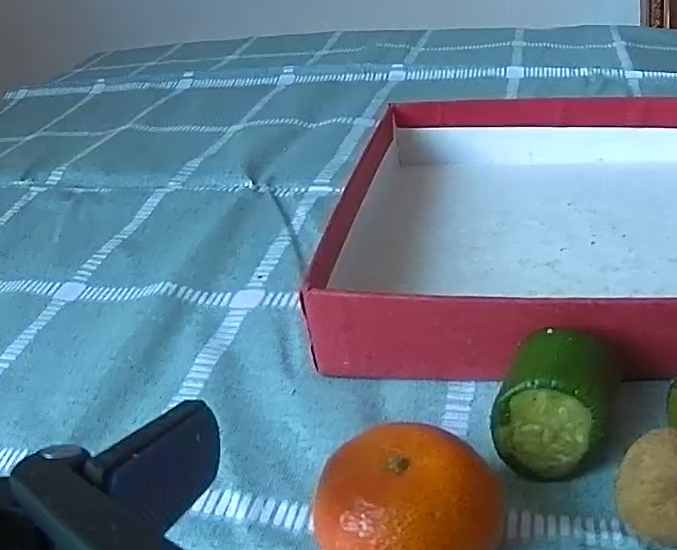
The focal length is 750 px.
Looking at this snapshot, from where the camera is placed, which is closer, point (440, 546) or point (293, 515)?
point (440, 546)

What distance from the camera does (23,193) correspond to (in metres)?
0.43

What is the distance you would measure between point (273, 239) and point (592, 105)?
18.1 centimetres

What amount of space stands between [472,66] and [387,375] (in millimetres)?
392

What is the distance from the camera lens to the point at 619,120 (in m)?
0.37

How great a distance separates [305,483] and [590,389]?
8.5cm

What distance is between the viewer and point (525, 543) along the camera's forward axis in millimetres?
178

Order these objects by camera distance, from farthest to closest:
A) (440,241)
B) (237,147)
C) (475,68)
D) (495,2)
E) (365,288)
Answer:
(495,2), (475,68), (237,147), (440,241), (365,288)

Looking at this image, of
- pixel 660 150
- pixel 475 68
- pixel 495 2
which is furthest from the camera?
pixel 495 2

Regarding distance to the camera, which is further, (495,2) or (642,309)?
(495,2)

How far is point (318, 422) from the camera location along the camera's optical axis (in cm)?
23.2

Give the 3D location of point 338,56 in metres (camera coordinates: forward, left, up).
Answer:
(0.641, 0.003, 0.193)

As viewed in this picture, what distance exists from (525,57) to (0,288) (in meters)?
0.45

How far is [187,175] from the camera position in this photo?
423 mm

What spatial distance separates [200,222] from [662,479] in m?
0.26

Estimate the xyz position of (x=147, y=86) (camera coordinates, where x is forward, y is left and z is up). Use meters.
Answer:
(0.619, 0.170, 0.159)

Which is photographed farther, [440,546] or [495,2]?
[495,2]

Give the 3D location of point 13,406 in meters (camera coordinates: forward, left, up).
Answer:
(0.252, 0.120, -0.048)

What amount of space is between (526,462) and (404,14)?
0.81m

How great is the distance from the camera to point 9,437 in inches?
9.36

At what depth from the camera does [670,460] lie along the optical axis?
0.17m

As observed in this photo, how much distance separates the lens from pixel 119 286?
32.0 cm

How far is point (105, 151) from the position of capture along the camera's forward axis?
0.48 m
